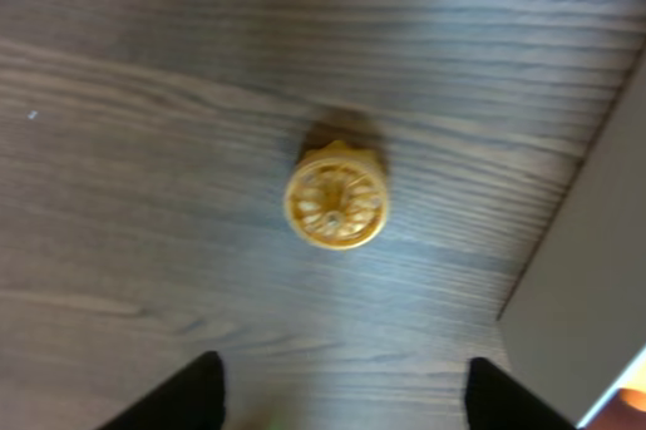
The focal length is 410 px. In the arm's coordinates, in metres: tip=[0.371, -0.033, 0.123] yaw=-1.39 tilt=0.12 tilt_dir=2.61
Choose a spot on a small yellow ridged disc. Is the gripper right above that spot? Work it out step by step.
Small yellow ridged disc: pixel (336, 193)
Where the gripper would land: (364, 178)
Error right in the image ≈ -0.013 m
Error up in the image ≈ -0.008 m
Image right, in the arm's axes = (cos(yaw), sin(yaw)) = (cos(-1.39), sin(-1.39)) = (0.180, -0.984)
Image up, in the arm's axes = (-sin(yaw), cos(yaw)) = (0.984, 0.180)
Move = error right · image right + error up · image up = -0.013 · (0.180, -0.984) + (-0.008) · (0.984, 0.180) = (-0.010, 0.011) m
Target = tip + move = (0.371, -0.033) + (-0.010, 0.011) = (0.361, -0.022) m
Length of the move = √((-0.010)² + 0.011²) = 0.015 m
Lined up (within 0.02 m)? 0.015 < 0.02, so yes
